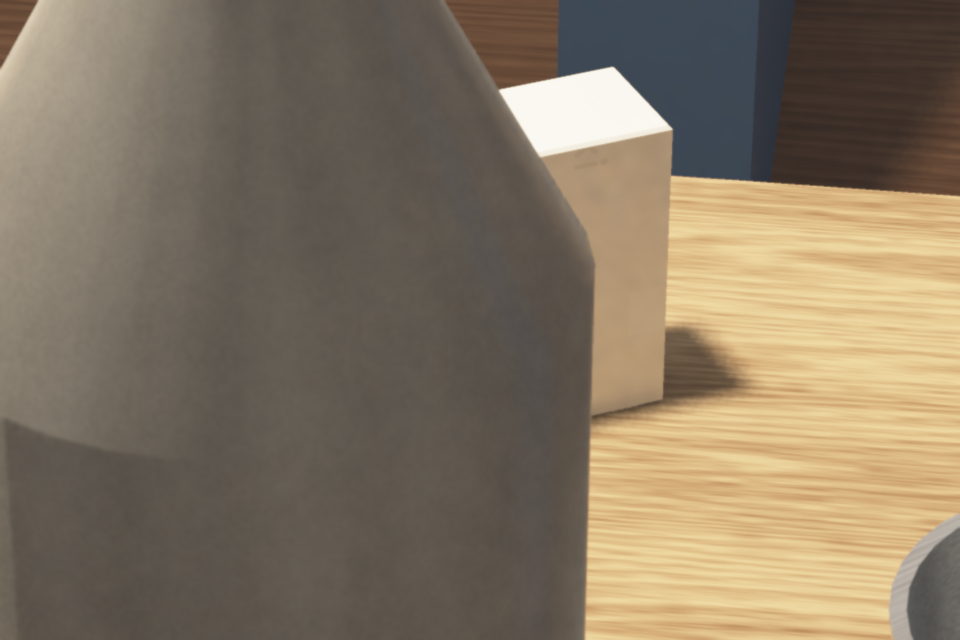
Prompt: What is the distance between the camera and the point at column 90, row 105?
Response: 0.484 m

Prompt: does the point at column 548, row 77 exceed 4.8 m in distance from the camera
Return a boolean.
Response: False

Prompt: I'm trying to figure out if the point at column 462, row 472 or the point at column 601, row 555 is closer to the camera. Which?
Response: The point at column 462, row 472

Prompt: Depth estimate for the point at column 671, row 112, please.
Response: 1.973 m

